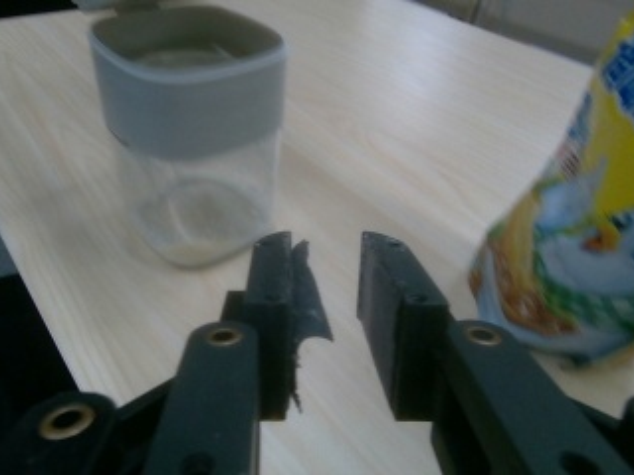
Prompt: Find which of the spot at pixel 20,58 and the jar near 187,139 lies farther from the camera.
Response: the spot at pixel 20,58

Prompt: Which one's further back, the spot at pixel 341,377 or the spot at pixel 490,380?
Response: the spot at pixel 341,377

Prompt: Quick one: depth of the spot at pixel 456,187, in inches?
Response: 11.9 inches

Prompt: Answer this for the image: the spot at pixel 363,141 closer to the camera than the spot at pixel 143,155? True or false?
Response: false

